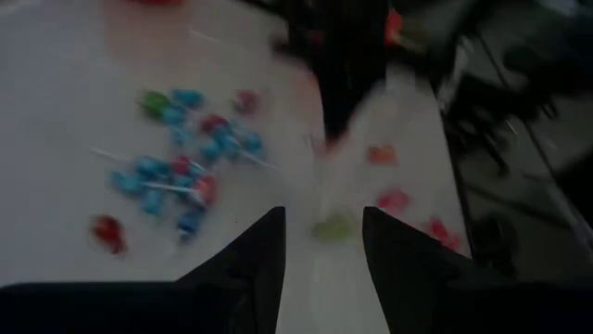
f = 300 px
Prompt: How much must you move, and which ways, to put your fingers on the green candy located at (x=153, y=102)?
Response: 182 millimeters to the left, 10 millimeters up, 260 millimeters forward

